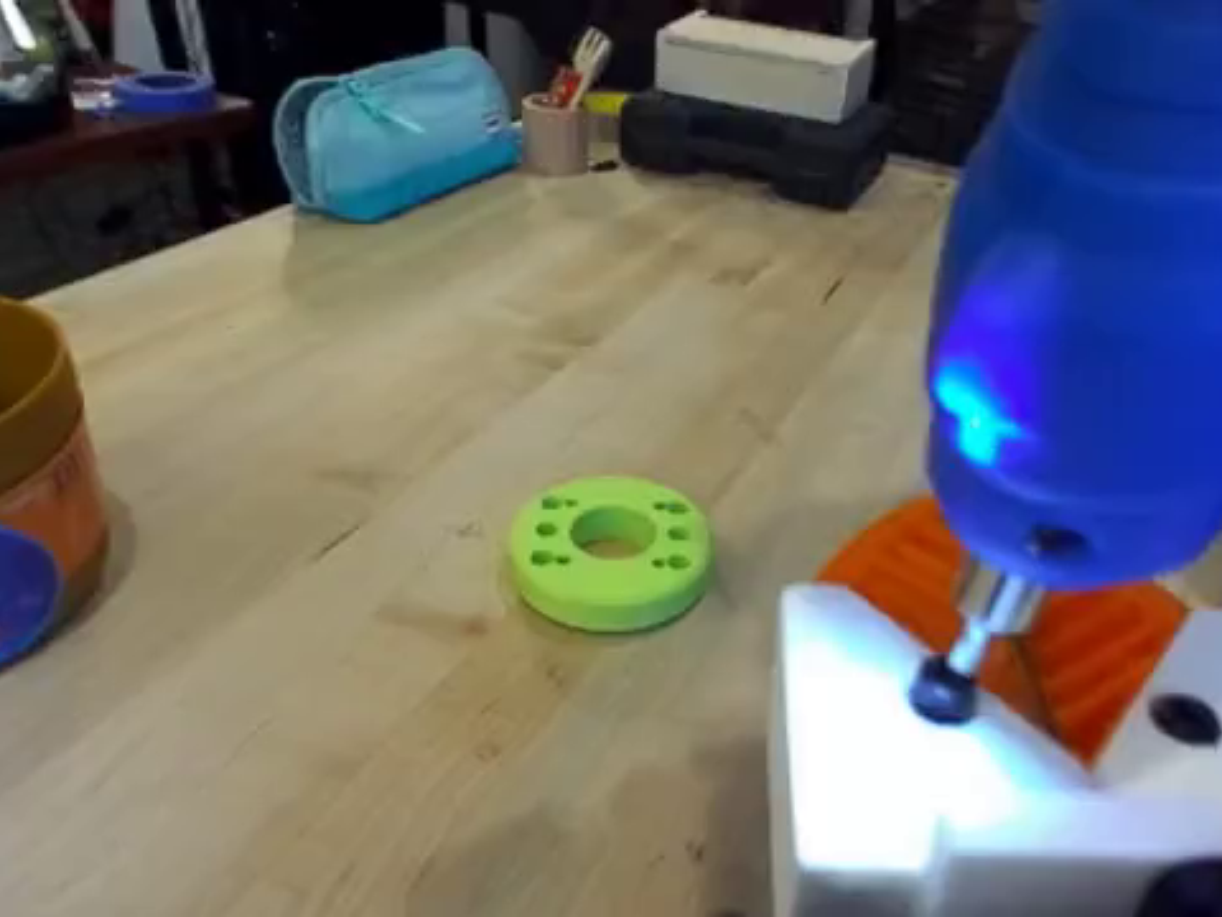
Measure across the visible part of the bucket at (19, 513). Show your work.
Physical size ≈ 14.1 cm
Edges: (20, 304), (20, 653)
Size in the image = 653 − 304 = 349 px
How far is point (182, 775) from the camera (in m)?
0.32
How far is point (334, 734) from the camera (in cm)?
33.4
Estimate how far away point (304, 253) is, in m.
0.66
